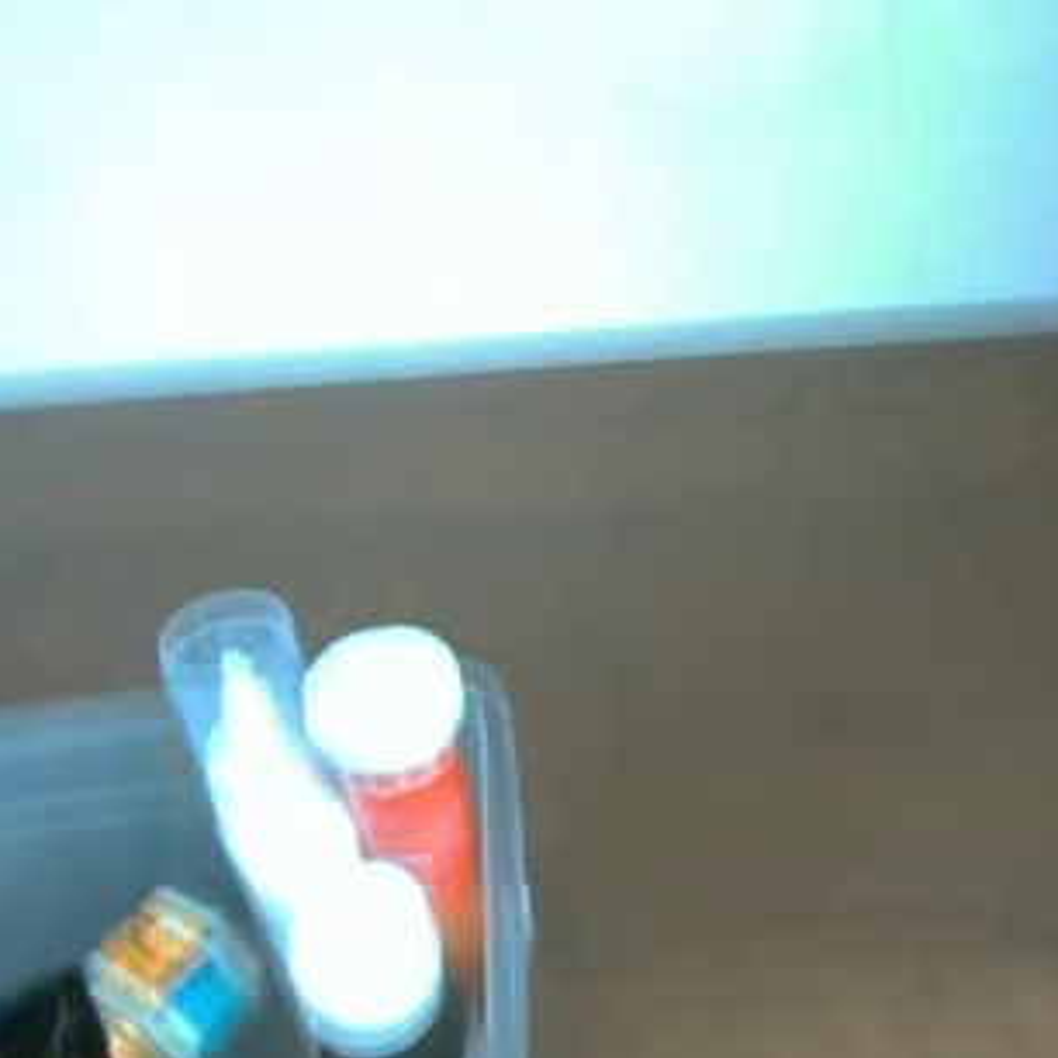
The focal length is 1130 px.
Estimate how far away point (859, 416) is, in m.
0.583
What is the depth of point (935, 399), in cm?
59.1
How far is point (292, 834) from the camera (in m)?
0.267
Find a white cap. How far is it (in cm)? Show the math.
Pixel: (382, 693)
Edge pixels: (305, 700), (465, 700)
Size in pixels = 465 − 305 = 160 px
Real size ≈ 3.4 cm
Distance from the camera = focal length × real size ÷ size in pixels = 1130 × 3.4 ÷ 160 = 24.0 cm
